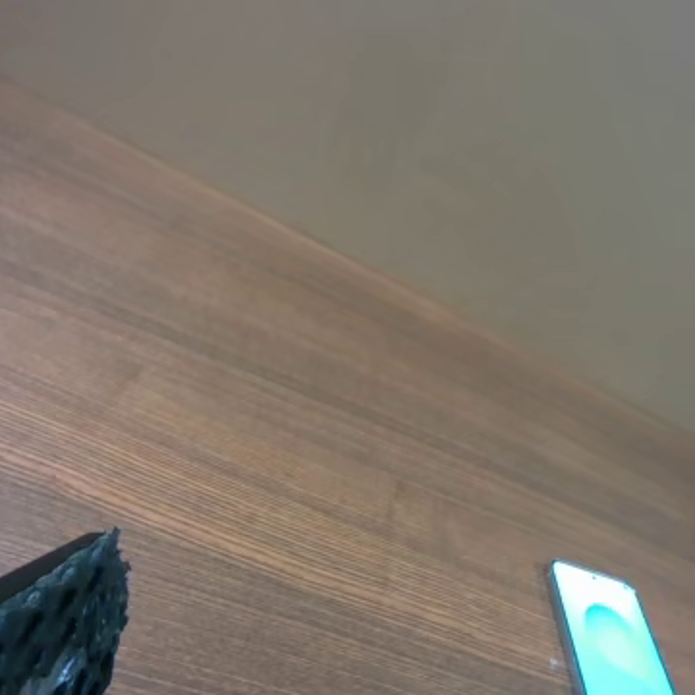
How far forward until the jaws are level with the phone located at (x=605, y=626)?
Looks like 19.0 cm.
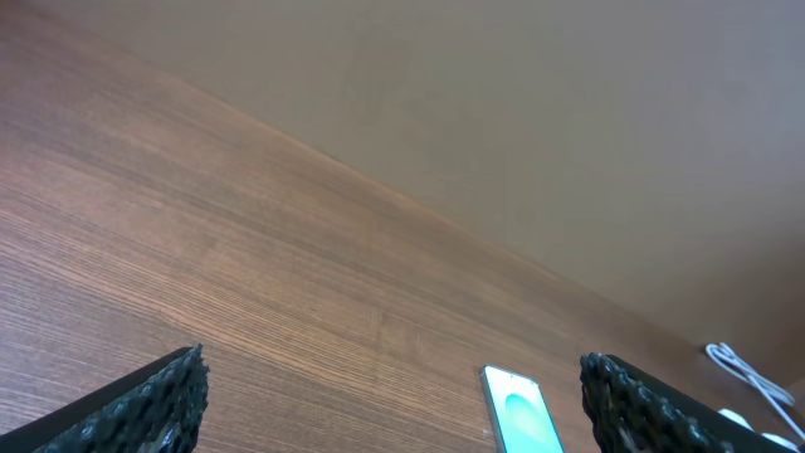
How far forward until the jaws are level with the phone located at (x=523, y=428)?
Looks like 17.1 cm.
